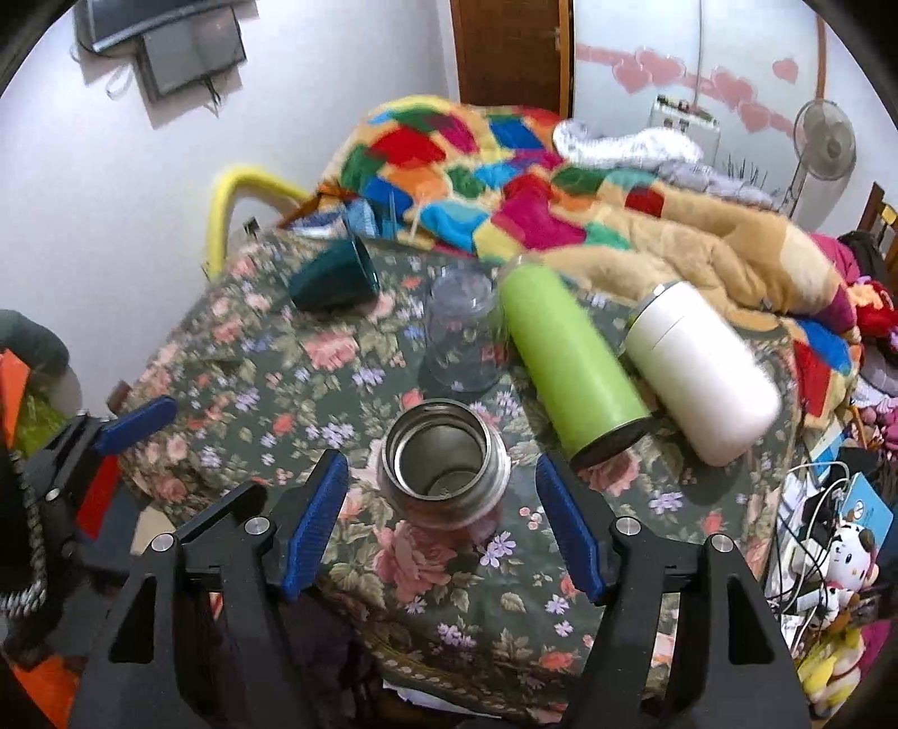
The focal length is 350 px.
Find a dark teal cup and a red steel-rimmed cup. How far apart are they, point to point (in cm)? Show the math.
Dark teal cup: pixel (333, 278), depth ≈ 33.4 cm
Red steel-rimmed cup: pixel (445, 467), depth ≈ 15.7 cm
Difference in the image plane ≈ 17.7 cm
Depth difference = 33.4 - 15.7 = 17.7 cm
Total distance = √(difference in the image plane² + depth difference²) = √(17.7² + 17.7²) = 25.0 cm
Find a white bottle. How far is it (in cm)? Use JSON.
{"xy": [700, 370], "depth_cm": 19.5}
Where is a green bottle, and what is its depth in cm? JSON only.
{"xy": [569, 360], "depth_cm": 23.2}
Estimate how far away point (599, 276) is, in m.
0.478
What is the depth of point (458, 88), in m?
2.126
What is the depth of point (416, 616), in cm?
20.0
